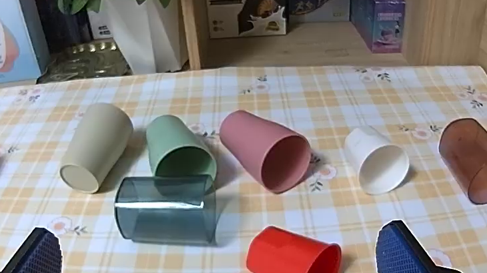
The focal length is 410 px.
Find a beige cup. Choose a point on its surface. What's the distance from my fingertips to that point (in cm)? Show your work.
Where the fingertips would meet: pixel (218, 235), depth ≈ 12.9 cm
Beige cup: pixel (101, 138), depth ≈ 49.3 cm
Forward = object depth - fingertip depth = 49.3 - 12.9 = 36.4 cm
Right of the fingertips ≈ -14.1 cm
Down from the fingertips ≈ -1.6 cm
Distance = sqrt(forward^2 + right^2 + down^2) = sqrt(36.4^2 + (-14.1)^2 + (-1.6)^2) = 39.1 cm
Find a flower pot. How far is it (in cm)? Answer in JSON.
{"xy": [149, 36], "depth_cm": 71.5}
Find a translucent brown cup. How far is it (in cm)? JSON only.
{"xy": [471, 153], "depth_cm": 40.0}
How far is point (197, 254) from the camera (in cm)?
40.3
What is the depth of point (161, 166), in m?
0.477
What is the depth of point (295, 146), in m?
0.470
